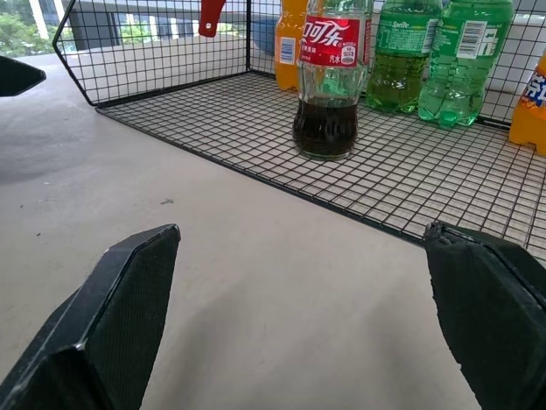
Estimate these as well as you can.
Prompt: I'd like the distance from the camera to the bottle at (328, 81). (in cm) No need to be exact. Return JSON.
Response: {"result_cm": 27}

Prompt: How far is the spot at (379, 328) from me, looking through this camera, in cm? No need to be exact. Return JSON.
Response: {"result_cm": 15}

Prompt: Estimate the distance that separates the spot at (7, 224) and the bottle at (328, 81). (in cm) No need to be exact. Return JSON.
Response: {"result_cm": 24}

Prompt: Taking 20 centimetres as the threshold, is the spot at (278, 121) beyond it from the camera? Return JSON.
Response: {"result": true}

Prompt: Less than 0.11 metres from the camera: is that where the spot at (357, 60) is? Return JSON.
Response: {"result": false}

